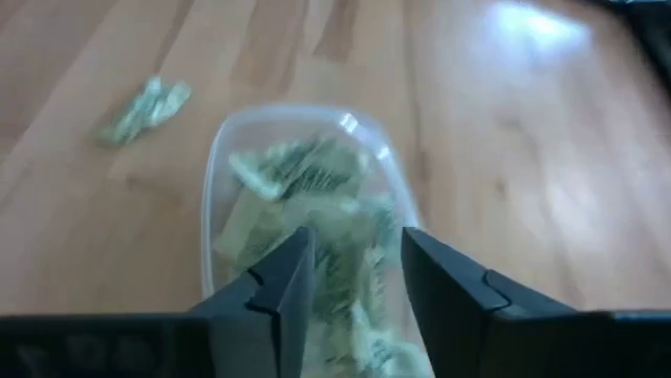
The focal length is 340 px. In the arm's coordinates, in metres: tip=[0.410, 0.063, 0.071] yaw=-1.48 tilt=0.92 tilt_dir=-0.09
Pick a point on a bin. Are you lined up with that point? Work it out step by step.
Bin: pixel (305, 210)
Spot straight below the gripper: (337, 279)
Error right in the image ≈ -0.015 m
Error up in the image ≈ 0.029 m
Image right, in the arm's axes = (cos(yaw), sin(yaw)) = (cos(-1.48), sin(-1.48)) = (0.091, -0.996)
Image up, in the arm's axes = (-sin(yaw), cos(yaw)) = (0.996, 0.091)
Move = error right * image right + error up * image up = -0.015 * (0.091, -0.996) + 0.029 * (0.996, 0.091) = (0.028, 0.018) m
New position = tip + move = (0.410, 0.063) + (0.028, 0.018) = (0.438, 0.081) m
Distance to move = sqrt(0.028^2 + 0.018^2) = 0.033 m
Lined up (within 0.02 m)? 0.033 >= 0.02, so no
